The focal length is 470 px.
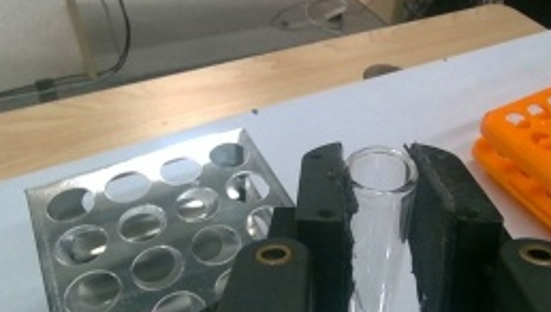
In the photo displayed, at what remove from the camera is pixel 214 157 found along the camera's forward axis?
0.23 metres

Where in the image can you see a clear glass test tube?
(374, 251)

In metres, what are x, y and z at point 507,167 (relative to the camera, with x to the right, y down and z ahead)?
(0.156, 0.008, 0.296)

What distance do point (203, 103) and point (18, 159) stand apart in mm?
143

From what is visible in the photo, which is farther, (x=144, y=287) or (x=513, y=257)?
(x=144, y=287)

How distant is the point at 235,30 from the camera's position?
1.87 meters

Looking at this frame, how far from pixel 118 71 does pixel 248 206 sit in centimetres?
155.4

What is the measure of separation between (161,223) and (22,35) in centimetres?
186.1

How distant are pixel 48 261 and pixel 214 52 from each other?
5.332ft

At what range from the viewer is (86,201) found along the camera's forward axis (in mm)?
205

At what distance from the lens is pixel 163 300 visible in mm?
170

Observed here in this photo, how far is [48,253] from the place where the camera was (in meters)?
0.19

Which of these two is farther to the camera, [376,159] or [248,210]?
[248,210]

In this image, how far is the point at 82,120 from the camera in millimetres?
391

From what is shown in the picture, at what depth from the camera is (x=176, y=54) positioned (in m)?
1.73

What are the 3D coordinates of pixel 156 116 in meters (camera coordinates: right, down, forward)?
(-0.096, -0.032, 0.396)

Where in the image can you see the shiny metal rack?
(142, 231)

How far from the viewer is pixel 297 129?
35.6cm

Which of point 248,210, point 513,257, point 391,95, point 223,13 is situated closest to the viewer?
point 513,257
